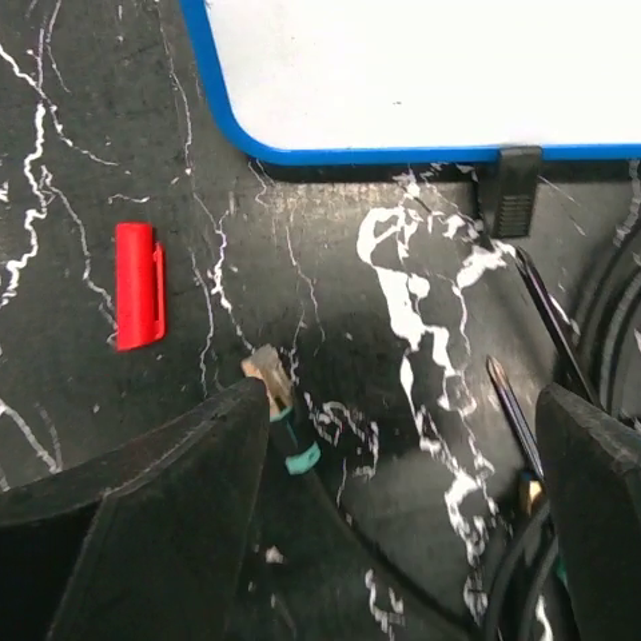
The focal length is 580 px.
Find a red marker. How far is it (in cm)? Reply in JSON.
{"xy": [142, 327], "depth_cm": 19.0}
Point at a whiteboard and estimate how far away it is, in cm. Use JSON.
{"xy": [350, 80], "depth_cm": 15.5}
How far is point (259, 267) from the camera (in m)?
0.203
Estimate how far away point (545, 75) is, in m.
0.156
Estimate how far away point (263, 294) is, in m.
0.204
